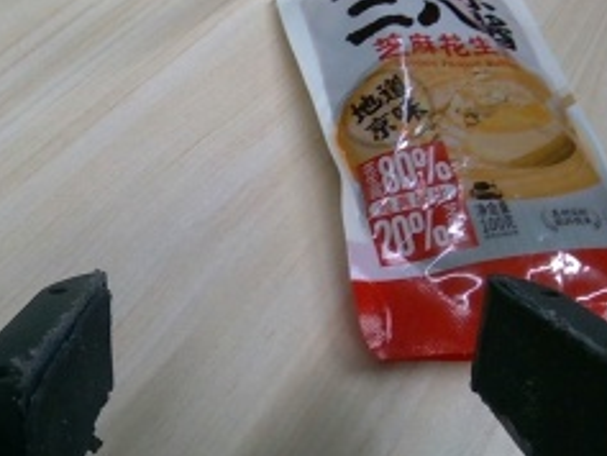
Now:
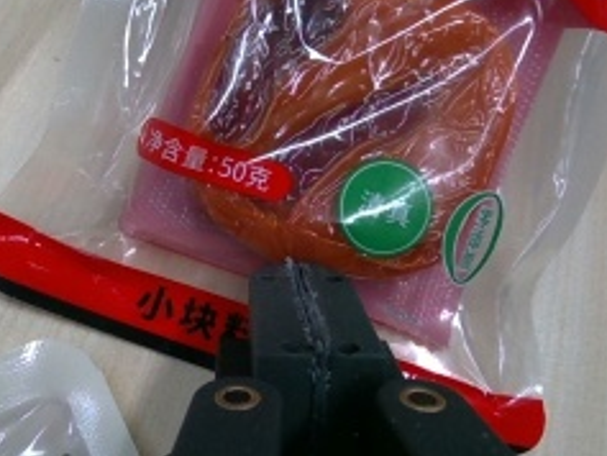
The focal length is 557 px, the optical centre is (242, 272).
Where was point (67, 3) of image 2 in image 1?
out of view
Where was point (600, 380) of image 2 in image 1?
out of view
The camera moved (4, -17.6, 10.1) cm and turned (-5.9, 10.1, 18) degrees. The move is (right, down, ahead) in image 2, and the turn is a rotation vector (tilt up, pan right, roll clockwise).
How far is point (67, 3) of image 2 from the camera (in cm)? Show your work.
Same point in image 1: out of view, so can't triangulate
Depth ≈ 14.0 cm
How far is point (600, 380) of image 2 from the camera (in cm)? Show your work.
Same point in image 1: out of view, so can't triangulate
Depth ≈ 12.0 cm
